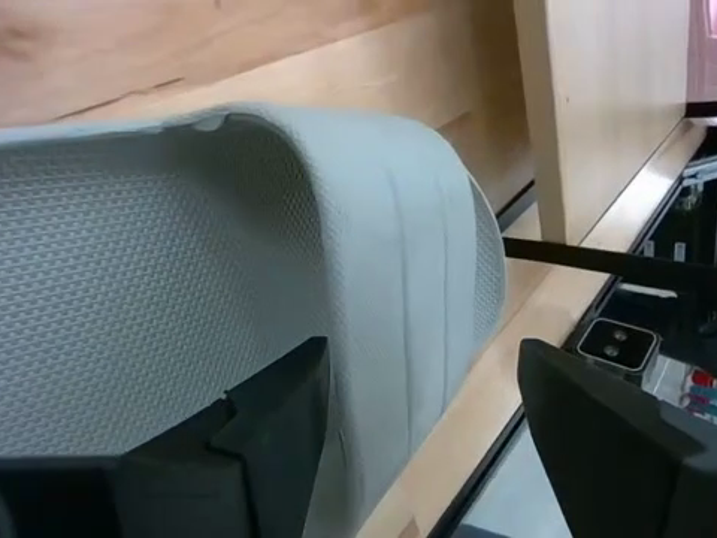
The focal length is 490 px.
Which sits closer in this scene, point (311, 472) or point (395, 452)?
point (311, 472)

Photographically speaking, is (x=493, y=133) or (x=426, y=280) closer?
(x=426, y=280)

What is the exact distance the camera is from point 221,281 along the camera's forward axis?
0.135 metres

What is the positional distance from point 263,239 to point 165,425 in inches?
2.24

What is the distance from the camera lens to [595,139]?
21.3 cm

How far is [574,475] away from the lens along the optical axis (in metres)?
0.080

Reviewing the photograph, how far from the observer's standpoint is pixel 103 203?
112mm

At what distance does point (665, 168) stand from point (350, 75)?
439mm

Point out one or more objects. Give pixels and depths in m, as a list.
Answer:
- grey ribbed sandal strap [199,284]: 0.131 m

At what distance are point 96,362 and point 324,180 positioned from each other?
0.238 feet

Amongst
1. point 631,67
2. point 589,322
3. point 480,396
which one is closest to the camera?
point 631,67

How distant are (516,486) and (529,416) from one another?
231 millimetres

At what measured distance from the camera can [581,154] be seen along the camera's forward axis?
0.205 m

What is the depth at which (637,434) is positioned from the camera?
63 mm

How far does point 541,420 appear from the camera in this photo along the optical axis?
93mm

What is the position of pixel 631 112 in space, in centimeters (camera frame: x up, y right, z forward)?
(8.0, 14.0, 24.1)

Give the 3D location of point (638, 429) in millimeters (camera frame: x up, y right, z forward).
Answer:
(-22, 38, 63)

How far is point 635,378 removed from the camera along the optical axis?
0.312 metres
